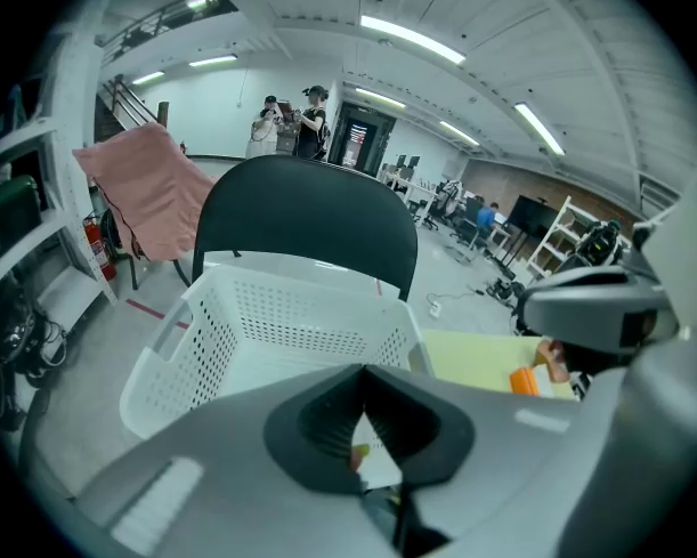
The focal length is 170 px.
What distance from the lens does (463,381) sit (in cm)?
38.7

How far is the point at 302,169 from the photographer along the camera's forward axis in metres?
0.27

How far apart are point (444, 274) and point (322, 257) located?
197.0cm

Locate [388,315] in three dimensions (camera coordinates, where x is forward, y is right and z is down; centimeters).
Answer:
(30.9, 7.4, 6.8)

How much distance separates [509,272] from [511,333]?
230.4 centimetres

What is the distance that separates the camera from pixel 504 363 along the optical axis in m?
0.46

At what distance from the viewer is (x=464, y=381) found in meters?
0.39

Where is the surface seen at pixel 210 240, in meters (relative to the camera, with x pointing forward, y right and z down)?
(0.269, -0.255, -0.071)

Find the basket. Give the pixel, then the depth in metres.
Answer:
(275,329), 0.335 metres

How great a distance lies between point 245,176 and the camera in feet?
0.84

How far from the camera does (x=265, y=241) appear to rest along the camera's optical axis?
298mm

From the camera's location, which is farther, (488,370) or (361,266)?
(488,370)

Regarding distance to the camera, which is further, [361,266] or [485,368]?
[485,368]

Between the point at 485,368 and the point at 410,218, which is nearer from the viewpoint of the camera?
the point at 410,218

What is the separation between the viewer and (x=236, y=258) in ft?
3.90

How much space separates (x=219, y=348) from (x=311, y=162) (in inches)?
14.98

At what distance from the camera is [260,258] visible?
127.0 centimetres

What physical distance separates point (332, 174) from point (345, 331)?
0.996 feet
